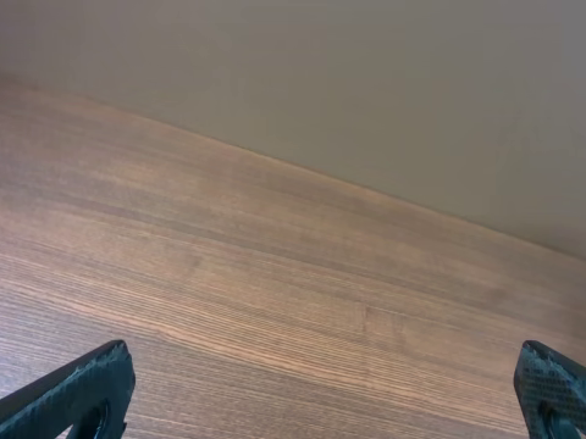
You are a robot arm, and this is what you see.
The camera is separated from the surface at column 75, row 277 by 318 millimeters.
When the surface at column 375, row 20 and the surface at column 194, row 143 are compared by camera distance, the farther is the surface at column 194, row 143.
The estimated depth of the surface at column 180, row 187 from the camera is 468 millimeters.
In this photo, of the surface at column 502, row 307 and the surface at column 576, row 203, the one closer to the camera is the surface at column 502, row 307.
